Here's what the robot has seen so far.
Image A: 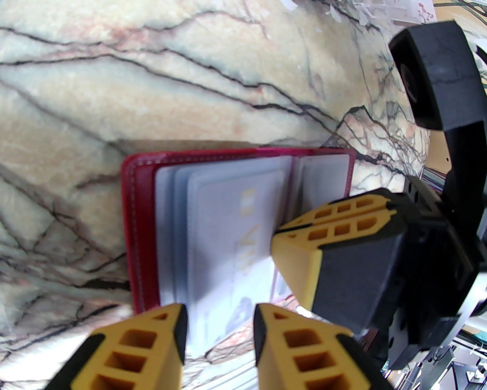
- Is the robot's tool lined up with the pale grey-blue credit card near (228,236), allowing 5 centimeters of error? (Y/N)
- Y
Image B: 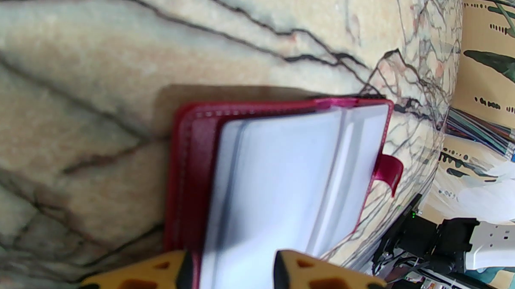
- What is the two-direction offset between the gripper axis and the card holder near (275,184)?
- 2.1 centimeters right, then 1.7 centimeters up
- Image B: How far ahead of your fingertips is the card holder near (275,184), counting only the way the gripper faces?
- 1.7 centimeters
